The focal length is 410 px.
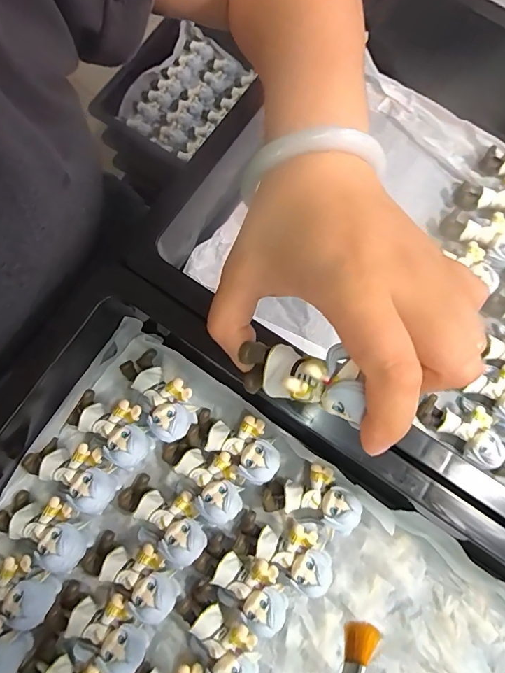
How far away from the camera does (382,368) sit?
13.3 cm

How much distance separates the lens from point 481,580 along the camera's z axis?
0.279 metres

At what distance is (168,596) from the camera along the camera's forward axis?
0.832 ft

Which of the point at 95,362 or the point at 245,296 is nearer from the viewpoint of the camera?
the point at 245,296

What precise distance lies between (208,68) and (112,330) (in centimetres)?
74.8

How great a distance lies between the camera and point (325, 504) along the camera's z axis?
269 millimetres

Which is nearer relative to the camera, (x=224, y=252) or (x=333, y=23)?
(x=333, y=23)

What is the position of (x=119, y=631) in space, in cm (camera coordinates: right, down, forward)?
(-8.1, 17.9, 25.0)

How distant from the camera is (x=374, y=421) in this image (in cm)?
13.7

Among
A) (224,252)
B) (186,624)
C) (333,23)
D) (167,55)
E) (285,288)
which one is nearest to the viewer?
(285,288)

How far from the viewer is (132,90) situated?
2.582 feet

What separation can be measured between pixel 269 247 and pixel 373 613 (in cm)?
25.8

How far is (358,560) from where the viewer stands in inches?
11.36

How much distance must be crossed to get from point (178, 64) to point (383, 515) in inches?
34.98

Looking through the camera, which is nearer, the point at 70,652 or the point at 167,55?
the point at 70,652

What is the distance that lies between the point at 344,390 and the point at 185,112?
2.647 feet

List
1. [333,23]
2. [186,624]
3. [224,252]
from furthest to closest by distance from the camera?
[224,252]
[186,624]
[333,23]

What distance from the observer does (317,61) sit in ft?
0.833

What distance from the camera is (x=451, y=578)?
28.4 centimetres

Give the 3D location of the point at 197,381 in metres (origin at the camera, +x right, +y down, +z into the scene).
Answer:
(-0.040, 0.032, 0.295)

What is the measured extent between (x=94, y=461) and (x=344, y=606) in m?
0.192

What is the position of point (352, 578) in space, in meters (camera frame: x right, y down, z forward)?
(0.066, 0.162, 0.283)

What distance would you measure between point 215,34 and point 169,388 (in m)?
0.830
